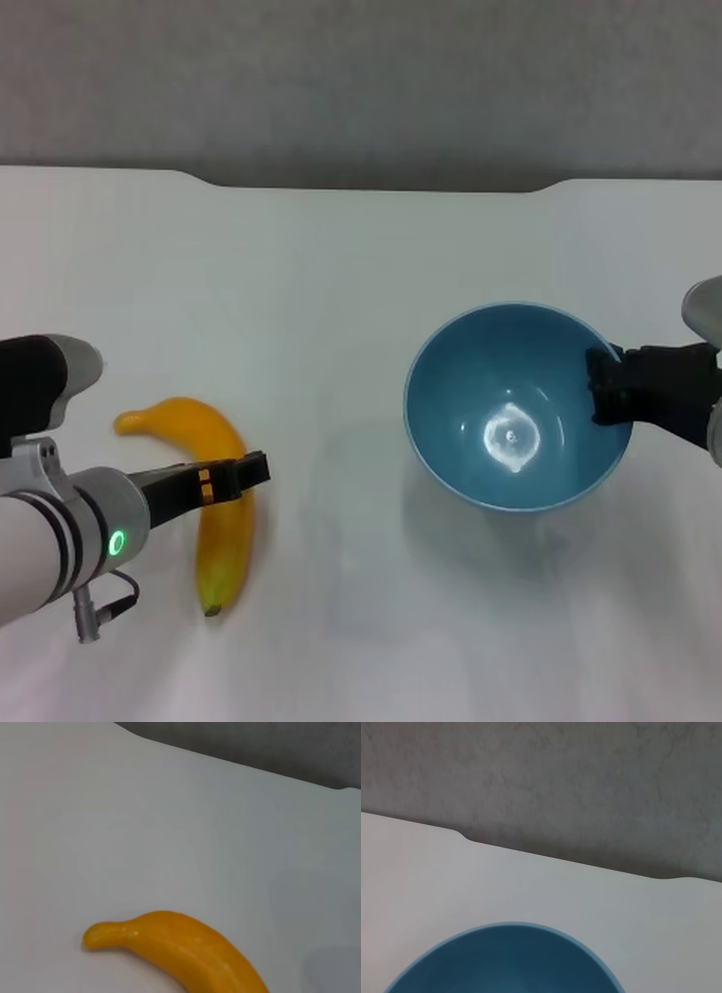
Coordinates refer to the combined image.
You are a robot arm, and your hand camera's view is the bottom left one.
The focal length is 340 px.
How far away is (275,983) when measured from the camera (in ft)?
0.84

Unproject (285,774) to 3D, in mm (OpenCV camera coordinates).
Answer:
(175, -136, 558)

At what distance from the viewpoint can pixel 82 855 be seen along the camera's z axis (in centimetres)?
28.0

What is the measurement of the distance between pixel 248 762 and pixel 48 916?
1.349 ft

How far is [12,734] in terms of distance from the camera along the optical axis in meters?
0.36

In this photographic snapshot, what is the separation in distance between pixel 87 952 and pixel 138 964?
0.04m

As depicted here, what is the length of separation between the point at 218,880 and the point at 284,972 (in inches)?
3.63

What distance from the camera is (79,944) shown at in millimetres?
229

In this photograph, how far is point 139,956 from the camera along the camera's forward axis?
0.776 feet

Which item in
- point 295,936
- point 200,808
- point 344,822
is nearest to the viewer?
point 295,936

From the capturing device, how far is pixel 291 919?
1.008 ft

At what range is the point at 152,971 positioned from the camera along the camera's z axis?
233 mm

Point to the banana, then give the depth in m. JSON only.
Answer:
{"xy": [186, 950], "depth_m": 0.214}

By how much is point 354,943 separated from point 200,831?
0.575ft

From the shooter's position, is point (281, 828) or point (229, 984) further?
point (281, 828)

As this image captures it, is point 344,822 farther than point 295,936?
Yes

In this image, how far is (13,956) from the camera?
0.692ft

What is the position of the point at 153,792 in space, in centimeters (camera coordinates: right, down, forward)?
(-2.5, -7.3, 37.4)
